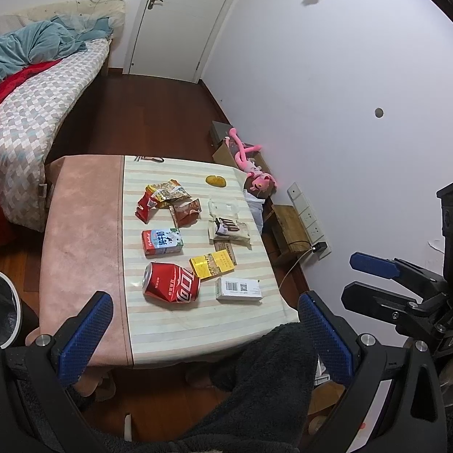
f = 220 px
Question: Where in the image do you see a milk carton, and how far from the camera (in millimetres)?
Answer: x=162, y=241, 490 millimeters

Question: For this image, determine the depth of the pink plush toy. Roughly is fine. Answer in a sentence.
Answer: The camera is 1321 millimeters from the pink plush toy.

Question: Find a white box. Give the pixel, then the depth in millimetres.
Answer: x=238, y=289, 506 millimeters

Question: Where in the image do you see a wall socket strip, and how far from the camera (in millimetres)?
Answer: x=306, y=213, 1088 millimeters

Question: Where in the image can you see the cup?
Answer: I can't spot any cup.

